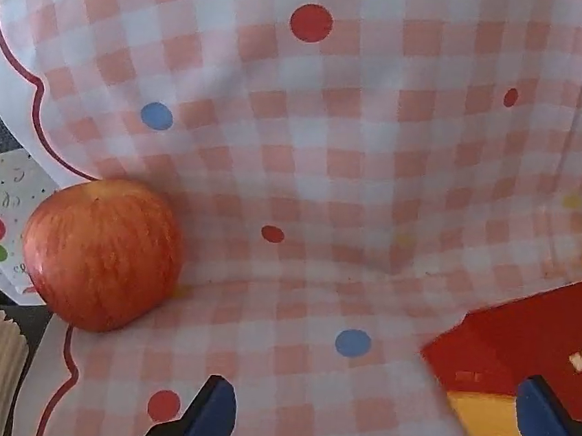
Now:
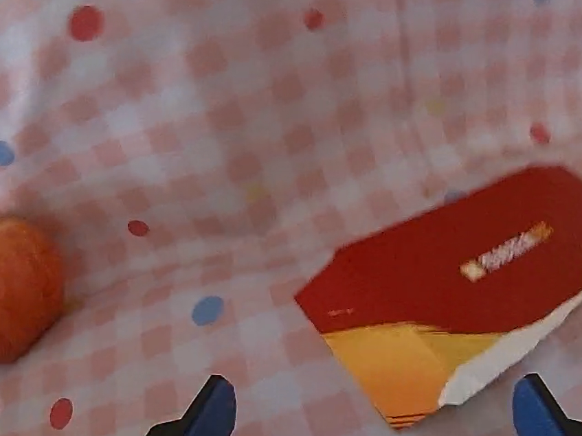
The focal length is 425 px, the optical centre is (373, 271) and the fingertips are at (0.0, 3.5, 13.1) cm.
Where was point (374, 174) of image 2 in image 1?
[505, 246]
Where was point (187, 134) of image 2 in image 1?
[371, 167]
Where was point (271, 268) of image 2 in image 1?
[411, 316]
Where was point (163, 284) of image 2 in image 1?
[295, 300]
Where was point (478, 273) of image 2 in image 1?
out of view
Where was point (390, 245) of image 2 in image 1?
[513, 319]
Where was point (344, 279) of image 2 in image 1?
[473, 343]
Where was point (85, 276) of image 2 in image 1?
[199, 264]
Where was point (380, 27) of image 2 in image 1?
[557, 118]
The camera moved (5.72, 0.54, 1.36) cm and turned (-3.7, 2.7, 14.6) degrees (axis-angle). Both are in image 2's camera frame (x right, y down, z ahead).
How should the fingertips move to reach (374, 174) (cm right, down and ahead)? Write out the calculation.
In image 1: (505, 246)
Lens distortion: small
Without the rotation = (505, 246) rotated by (3.7, -2.7, -14.6) degrees = (471, 189)
Shift in x = 471 - 374 = 97 px
Pixels from centre = 471 - 373 = 98 px
Depth = (focal length * move right - pixels from centre * move ahead) / shift = (425 * 5.72 - 98 * 1.36) / 97 = (2431 - 133.28) / 97 = 2297.72 / 97 = 23.7 cm
Right of the camera = (x - centre x) * depth / focal length = (374 - 373) * 23.7 / 425 = 0.1 cm
Down from the camera = (y - centre y) * depth / focal length = (174 - 271) * 23.7 / 425 = -5.4 cm
Offset = (right, down, depth) - fingertips = (0.1, -5.4, 23.7) - (0.0, 3.5, 13.1) = (0.1, -8.9, 10.6) cm
Between the fingers? no
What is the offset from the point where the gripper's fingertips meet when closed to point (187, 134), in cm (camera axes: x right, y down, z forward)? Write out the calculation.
In image 1: (371, 167)
Lens distortion: too large to triangulate
Estimated depth ≈ 16.6 cm
Right of the camera ≈ -8.1 cm
Down from the camera ≈ -6.0 cm
Offset = (right, down, depth) - fingertips = (-8.1, -6.0, 16.6) - (0.0, 3.5, 13.1) = (-8.1, -9.5, 3.5) cm
Between the fingers? no
